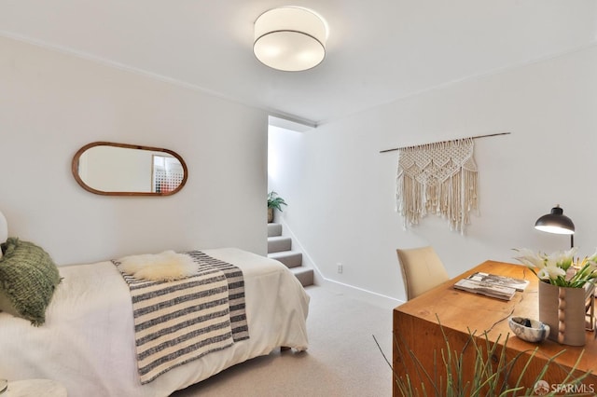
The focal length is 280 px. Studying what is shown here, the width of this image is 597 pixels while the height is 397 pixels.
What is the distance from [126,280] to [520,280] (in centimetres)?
229

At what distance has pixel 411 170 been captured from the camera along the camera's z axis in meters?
2.93

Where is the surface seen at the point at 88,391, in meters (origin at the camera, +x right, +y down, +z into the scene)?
(-1.06, 0.98, 1.43)

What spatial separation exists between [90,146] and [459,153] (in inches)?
124

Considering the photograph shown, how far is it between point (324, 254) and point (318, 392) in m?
2.19

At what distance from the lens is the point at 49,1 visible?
5.31 feet

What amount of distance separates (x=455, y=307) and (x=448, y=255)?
5.59ft

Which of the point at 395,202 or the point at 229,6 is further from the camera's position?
the point at 395,202

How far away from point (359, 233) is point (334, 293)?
0.85 m

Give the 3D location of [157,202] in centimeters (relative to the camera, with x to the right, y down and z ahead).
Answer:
(-131, 4, 263)

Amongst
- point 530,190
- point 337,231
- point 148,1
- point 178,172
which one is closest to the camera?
point 148,1

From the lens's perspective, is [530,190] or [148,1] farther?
[530,190]

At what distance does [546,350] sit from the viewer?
86 cm

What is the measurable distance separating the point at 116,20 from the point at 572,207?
134 inches

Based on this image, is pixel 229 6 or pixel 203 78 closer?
pixel 229 6

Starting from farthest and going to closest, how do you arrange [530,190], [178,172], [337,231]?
[337,231] > [178,172] > [530,190]

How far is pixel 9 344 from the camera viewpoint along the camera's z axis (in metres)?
1.25

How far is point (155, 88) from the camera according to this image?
2596mm

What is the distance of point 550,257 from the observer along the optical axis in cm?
95

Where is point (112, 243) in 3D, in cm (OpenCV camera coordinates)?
(-156, 38, 237)

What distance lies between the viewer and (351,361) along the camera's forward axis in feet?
6.88

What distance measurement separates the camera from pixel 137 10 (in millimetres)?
1693

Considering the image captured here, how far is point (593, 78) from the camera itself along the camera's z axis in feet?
6.61
